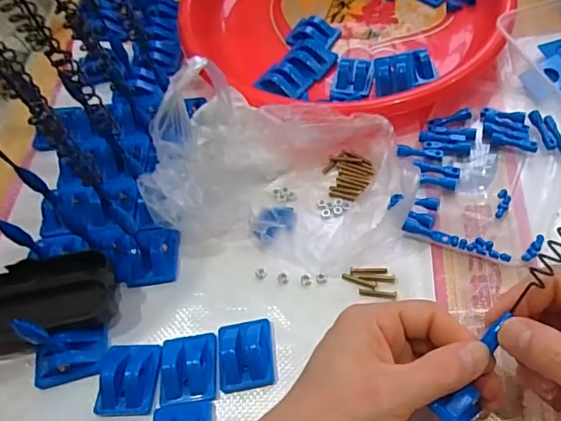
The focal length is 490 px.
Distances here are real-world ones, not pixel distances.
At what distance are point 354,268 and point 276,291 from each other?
0.186ft

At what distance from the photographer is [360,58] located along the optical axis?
0.46m

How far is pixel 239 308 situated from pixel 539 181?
24.5cm

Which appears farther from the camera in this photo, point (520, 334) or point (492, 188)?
point (492, 188)

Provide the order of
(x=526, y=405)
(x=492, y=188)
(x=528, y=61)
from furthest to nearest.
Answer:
(x=528, y=61), (x=492, y=188), (x=526, y=405)

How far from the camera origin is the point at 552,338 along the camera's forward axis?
21.2 cm

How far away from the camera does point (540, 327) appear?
0.22m

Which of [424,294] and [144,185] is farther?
[144,185]

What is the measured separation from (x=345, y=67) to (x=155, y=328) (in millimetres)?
267

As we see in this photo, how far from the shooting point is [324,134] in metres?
0.39

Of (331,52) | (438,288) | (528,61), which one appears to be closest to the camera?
(438,288)

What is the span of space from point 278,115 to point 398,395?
0.716 feet

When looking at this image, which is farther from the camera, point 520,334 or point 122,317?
point 122,317

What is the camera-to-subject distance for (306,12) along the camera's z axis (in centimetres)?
51.8

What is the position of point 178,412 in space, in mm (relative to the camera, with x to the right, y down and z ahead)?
(-59, 125, 313)

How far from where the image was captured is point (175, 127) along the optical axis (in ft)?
1.19

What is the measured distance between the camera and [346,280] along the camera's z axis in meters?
0.34

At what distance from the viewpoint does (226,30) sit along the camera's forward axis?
498 mm

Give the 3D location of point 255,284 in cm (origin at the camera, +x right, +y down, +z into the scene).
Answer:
(-1.5, 5.4, 35.9)

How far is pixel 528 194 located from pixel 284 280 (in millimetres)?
195

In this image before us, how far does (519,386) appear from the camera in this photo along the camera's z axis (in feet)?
0.89

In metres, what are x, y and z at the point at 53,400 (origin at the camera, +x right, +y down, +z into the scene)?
(-0.136, 0.120, 0.336)

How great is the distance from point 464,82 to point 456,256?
0.18m
